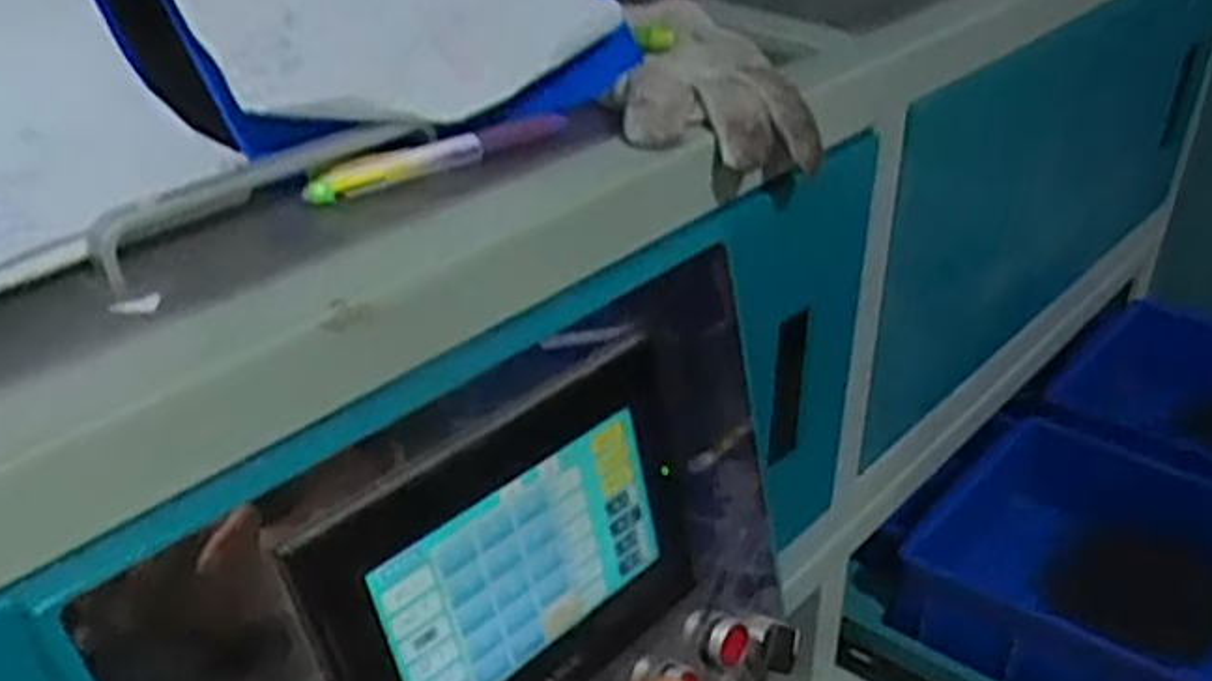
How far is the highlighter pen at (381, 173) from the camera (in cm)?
52.2
